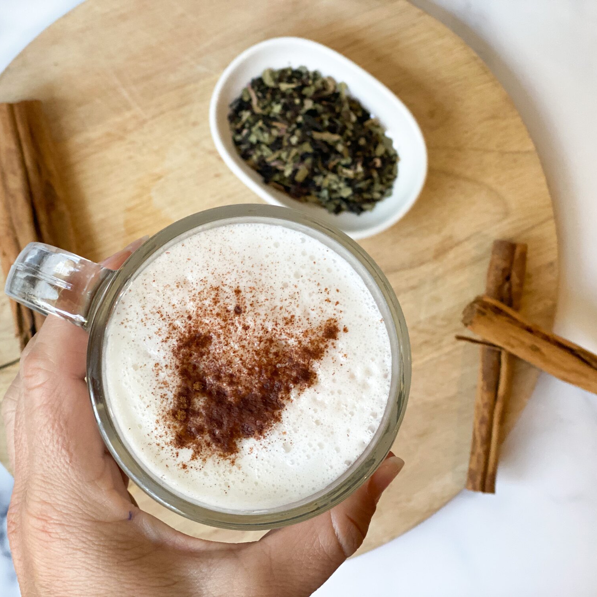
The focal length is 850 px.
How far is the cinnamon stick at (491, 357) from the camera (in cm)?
33.0
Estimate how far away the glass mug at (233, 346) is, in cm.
25.7
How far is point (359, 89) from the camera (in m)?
0.33
